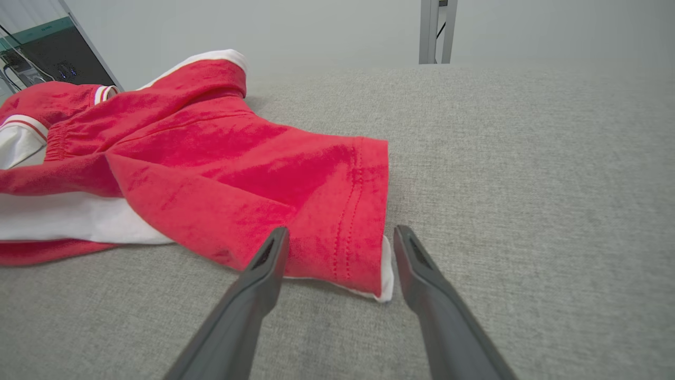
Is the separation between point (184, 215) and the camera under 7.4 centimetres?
No.

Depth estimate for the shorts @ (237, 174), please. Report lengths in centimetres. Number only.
16.0

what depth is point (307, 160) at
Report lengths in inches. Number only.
5.7

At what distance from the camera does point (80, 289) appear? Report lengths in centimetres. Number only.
14.5

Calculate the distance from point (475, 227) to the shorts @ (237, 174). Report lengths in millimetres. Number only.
138

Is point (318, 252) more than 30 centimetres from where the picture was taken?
No.

